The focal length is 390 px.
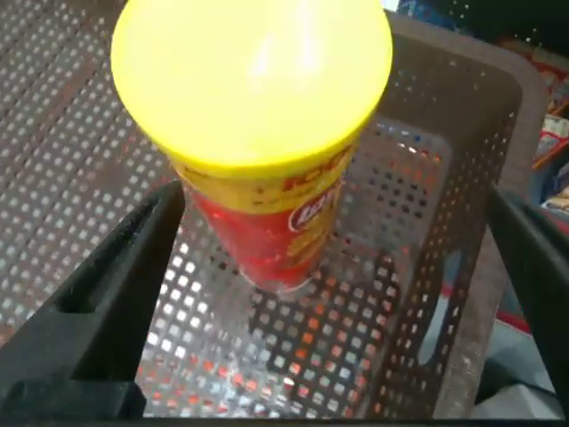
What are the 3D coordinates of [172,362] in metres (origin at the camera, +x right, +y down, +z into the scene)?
(-0.075, 0.100, 0.261)

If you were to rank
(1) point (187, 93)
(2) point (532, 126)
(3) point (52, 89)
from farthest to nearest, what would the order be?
(3) point (52, 89)
(2) point (532, 126)
(1) point (187, 93)

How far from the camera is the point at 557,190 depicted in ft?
1.734

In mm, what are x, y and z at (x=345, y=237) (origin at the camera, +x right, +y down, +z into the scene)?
(46, 18, 289)

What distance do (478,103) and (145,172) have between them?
0.257 m

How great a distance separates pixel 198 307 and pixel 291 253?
5.16 inches

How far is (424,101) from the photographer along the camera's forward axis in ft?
0.964

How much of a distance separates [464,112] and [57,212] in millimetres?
316

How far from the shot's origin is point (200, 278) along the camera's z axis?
0.917ft

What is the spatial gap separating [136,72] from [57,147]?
0.274 meters

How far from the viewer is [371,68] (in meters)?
0.088

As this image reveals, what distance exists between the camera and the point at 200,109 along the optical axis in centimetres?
8.6

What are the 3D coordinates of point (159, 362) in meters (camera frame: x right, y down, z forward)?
(-0.083, 0.100, 0.261)

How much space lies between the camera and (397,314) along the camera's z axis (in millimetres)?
268

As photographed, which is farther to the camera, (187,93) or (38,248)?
(38,248)

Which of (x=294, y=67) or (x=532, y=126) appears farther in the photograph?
(x=532, y=126)

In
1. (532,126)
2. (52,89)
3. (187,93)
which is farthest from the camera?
(52,89)

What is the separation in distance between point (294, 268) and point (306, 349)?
0.285 feet

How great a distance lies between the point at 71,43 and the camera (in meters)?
0.352

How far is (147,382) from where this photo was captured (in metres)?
0.257

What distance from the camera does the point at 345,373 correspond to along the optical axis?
258 mm

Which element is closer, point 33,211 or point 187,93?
point 187,93

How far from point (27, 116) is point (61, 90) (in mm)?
34
